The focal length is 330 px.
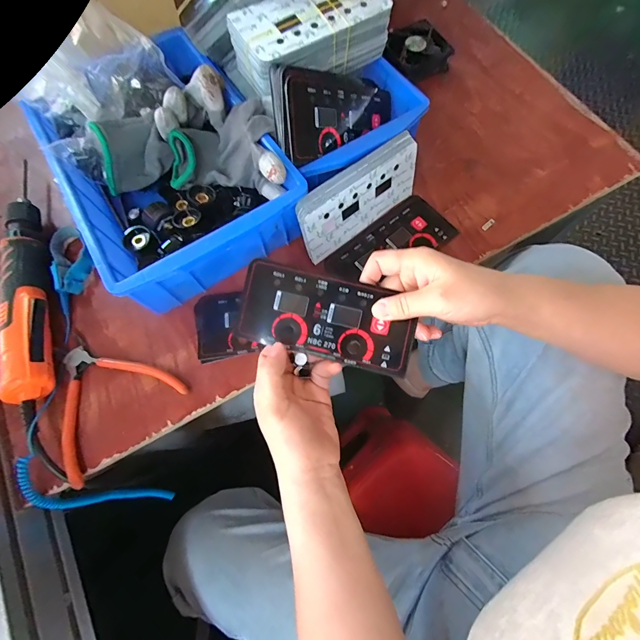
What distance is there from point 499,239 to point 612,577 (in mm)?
314

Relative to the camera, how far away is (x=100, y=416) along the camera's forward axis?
1.091 feet

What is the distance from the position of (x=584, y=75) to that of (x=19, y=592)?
227.8 centimetres

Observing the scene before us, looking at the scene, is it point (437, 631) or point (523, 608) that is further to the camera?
point (437, 631)

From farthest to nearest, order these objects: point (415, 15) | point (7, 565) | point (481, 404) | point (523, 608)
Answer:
point (415, 15), point (481, 404), point (7, 565), point (523, 608)

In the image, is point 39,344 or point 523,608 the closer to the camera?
point 523,608

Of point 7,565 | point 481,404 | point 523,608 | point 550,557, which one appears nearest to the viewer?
point 523,608

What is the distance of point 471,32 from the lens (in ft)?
1.637

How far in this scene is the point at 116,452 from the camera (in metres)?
0.322

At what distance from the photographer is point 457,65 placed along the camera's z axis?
18.82 inches

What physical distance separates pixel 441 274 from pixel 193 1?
37.7cm

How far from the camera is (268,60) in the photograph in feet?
1.021

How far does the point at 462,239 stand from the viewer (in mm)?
388

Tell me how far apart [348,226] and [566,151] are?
301 mm

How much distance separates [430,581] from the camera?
34.5 cm

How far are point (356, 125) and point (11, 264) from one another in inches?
15.70

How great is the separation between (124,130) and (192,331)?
227mm

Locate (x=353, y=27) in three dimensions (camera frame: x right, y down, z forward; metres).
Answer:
(0.033, -0.288, 0.326)

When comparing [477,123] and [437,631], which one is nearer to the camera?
[437,631]

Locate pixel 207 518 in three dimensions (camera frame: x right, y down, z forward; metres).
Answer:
(-0.158, 0.279, 0.464)

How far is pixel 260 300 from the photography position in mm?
291

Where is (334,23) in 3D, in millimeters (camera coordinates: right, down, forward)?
(15, -290, 323)

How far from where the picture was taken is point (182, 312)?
366 mm
